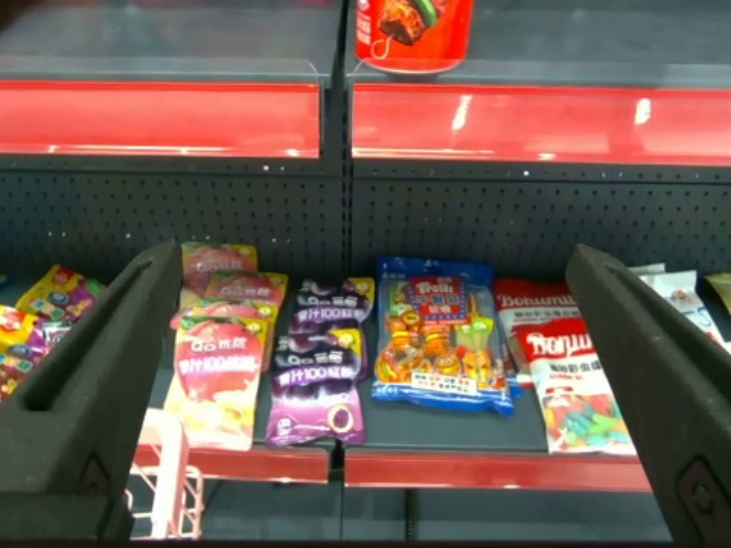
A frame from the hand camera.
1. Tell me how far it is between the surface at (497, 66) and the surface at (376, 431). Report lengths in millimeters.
409 millimeters
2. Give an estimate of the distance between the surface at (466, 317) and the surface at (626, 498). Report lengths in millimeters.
550 millimeters
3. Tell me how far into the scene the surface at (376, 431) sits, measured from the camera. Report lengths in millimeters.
553 millimeters
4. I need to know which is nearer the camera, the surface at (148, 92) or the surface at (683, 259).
the surface at (148, 92)
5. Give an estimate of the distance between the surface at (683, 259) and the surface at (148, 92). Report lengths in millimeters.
751 millimeters
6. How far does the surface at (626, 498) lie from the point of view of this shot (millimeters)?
900 millimeters
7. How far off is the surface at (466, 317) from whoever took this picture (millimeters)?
645 millimeters
